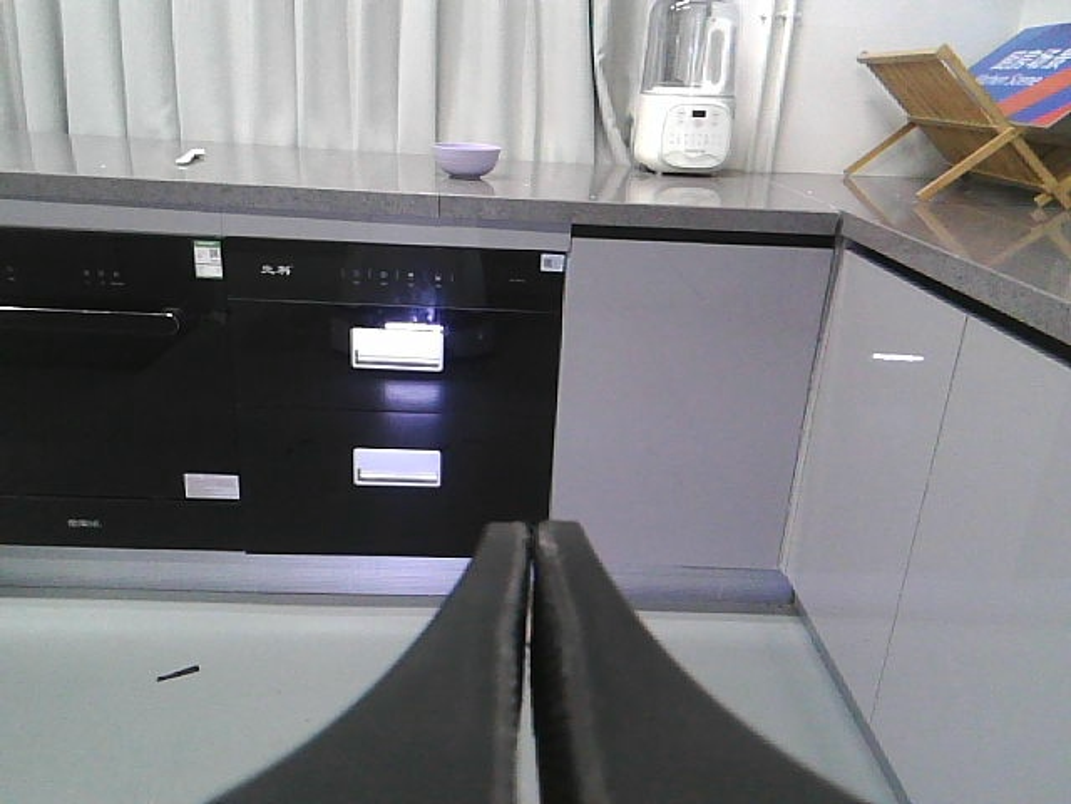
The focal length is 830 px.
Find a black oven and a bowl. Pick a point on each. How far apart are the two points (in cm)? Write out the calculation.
Black oven: pixel (395, 367), depth ≈ 150.0 cm
Bowl: pixel (466, 159), depth ≈ 153.9 cm
Offset in the image plane ≈ 40.5 cm
Depth offset = 153.9 - 150.0 = 3.9 cm
Total distance = √(offset in the image plane² + depth offset²) = √(40.5² + 3.9²) = 40.7 cm
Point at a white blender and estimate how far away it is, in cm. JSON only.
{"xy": [681, 129], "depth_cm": 176.2}
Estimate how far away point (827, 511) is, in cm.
144.8
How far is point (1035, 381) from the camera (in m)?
0.887
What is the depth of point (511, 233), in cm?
142.0
